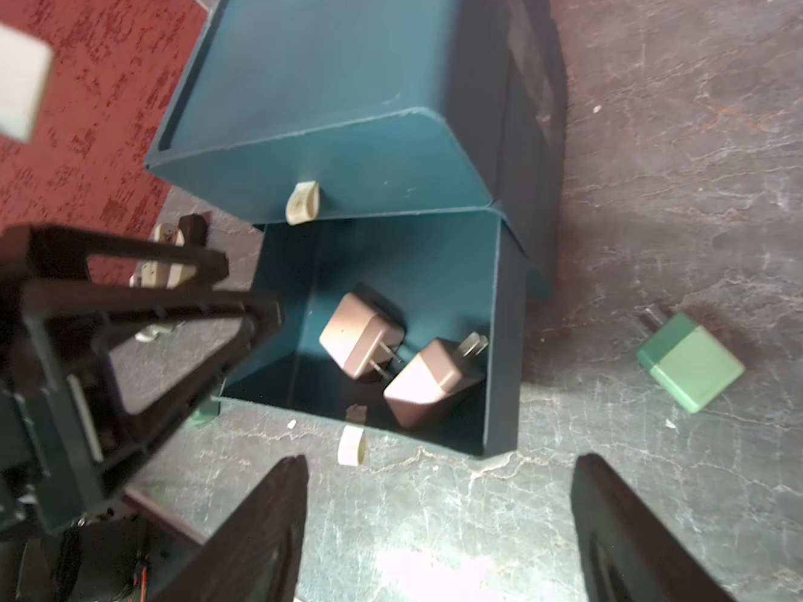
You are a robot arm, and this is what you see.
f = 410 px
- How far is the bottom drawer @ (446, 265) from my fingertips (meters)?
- 0.197 metres.
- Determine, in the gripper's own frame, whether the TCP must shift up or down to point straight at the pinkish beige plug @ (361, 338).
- Down.
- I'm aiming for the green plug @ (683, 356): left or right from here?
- Right.
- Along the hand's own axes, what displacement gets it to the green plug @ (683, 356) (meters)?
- Right 0.153 metres, down 0.079 metres, forward 0.136 metres.
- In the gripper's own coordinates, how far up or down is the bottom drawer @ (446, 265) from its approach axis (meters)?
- Down 0.050 metres.
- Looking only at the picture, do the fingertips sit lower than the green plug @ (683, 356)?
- Yes.
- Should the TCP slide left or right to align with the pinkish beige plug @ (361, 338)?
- Left.
